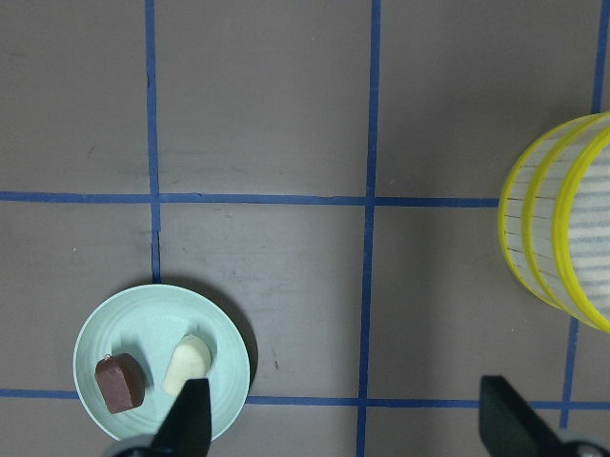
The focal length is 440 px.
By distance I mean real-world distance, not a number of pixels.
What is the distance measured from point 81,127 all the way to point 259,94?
200 millimetres

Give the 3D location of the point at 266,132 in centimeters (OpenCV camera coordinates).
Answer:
(-4.7, -10.4, 48.3)

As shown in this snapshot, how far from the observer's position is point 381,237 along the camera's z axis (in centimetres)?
49.6

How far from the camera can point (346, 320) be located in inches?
20.02

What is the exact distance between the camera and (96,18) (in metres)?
0.47

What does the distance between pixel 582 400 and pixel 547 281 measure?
0.21 metres

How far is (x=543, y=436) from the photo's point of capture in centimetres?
11.1

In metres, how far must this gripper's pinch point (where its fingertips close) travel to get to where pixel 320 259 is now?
0.34

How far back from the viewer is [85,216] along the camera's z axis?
0.50 m

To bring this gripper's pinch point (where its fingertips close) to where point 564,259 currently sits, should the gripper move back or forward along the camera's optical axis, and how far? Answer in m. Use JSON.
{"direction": "forward", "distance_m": 0.216}

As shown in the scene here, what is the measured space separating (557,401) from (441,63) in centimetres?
41.2

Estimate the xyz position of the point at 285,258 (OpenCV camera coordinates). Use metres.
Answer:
(-0.027, 0.035, 0.500)

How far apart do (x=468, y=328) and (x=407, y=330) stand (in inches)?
2.76

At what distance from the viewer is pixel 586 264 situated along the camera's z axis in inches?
15.97

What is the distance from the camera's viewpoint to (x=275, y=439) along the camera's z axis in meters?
0.53

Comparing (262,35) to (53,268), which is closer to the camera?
(262,35)

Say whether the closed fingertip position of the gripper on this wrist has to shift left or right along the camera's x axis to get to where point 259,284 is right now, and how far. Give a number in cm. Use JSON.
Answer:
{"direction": "left", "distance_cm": 6.8}

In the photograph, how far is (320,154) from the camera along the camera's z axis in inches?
19.11

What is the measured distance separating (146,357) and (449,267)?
0.36m

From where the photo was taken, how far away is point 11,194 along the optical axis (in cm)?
49.5

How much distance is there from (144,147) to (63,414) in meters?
0.34

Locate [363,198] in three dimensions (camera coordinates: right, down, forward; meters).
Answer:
(0.061, -0.033, 0.491)

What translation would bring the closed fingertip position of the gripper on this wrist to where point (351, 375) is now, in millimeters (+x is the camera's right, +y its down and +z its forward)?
(37, 115, 356)
